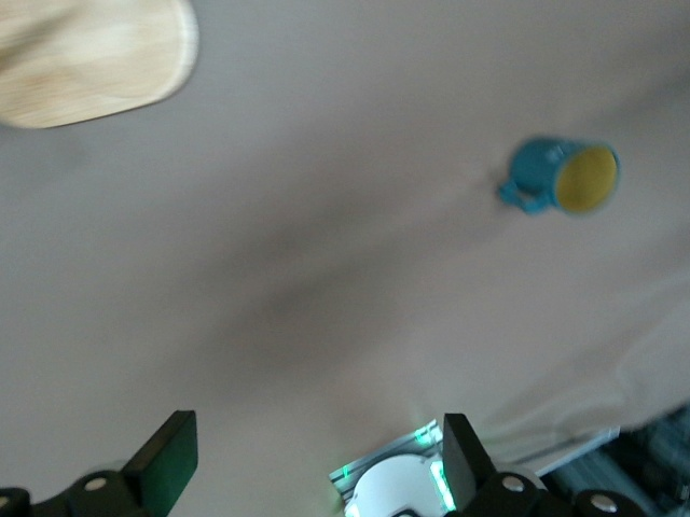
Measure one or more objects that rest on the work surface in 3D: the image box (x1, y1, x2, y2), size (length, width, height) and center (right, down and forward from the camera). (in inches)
1. blue mug: [498, 138, 620, 214]; [3.4, 3.2, 3.8]; [9.7, -3.9, 19.2] in

